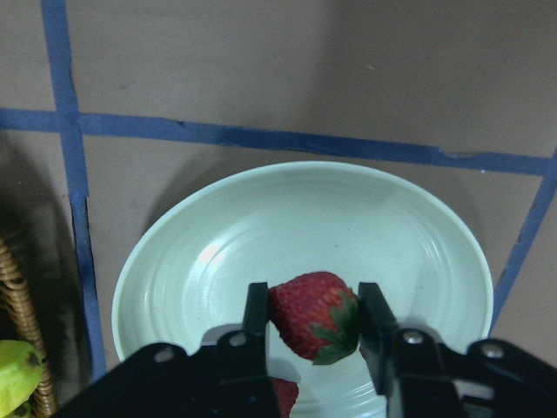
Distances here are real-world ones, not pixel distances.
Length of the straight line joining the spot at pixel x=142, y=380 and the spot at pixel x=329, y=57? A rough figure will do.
roughly 14 centimeters
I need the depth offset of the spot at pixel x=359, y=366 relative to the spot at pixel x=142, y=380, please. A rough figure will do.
roughly 16 centimeters
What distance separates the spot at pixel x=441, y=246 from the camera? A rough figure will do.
roughly 20 centimeters
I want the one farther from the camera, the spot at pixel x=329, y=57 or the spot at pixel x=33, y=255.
the spot at pixel x=33, y=255
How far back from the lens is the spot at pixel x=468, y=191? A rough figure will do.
roughly 21 centimeters
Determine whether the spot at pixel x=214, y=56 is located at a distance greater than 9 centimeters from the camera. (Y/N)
Y
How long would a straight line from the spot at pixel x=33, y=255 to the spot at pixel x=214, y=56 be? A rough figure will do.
roughly 14 centimeters
